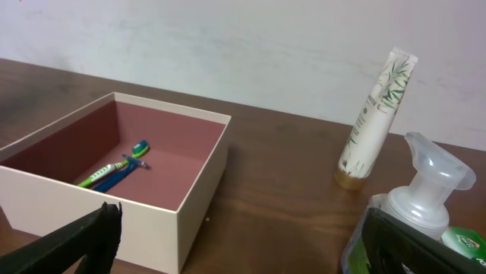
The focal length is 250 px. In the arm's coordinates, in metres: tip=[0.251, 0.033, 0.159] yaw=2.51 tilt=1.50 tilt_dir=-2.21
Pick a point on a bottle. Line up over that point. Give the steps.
Bottle: pixel (425, 190)
Where the gripper would land: below the image
Offset right in the image ≈ 0.137 m
Offset up in the image ≈ 0.070 m
Image right, in the arm's axes = (cos(yaw), sin(yaw)) = (cos(2.51), sin(2.51)) = (-0.807, 0.590)
Image up, in the arm's axes = (-sin(yaw), cos(yaw)) = (-0.590, -0.807)
Move = offset right × image right + offset up × image up = 0.137 × (-0.807, 0.590) + 0.070 × (-0.590, -0.807) = (-0.152, 0.024) m
Goal = tip + move = (0.251, 0.033) + (-0.152, 0.024) = (0.099, 0.057) m
Length of the move = √((-0.152)² + 0.024²) = 0.154 m
Already lined up (within 0.02 m)? 0.154 ≥ 0.02, so no
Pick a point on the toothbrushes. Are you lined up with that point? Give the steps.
Toothbrushes: pixel (110, 169)
Where the gripper would land: below the image
Offset right in the image ≈ -0.168 m
Offset up in the image ≈ 0.206 m
Image right, in the arm's axes = (cos(yaw), sin(yaw)) = (cos(2.51), sin(2.51)) = (-0.807, 0.590)
Image up, in the arm's axes = (-sin(yaw), cos(yaw)) = (-0.590, -0.807)
Move = offset right × image right + offset up × image up = -0.168 × (-0.807, 0.590) + 0.206 × (-0.590, -0.807) = (0.014, -0.265) m
Goal = tip + move = (0.251, 0.033) + (0.014, -0.265) = (0.265, -0.232) m
Length of the move = √(0.014² + (-0.265)²) = 0.265 m
Lined up (within 0.02 m)? 0.265 ≥ 0.02, so no
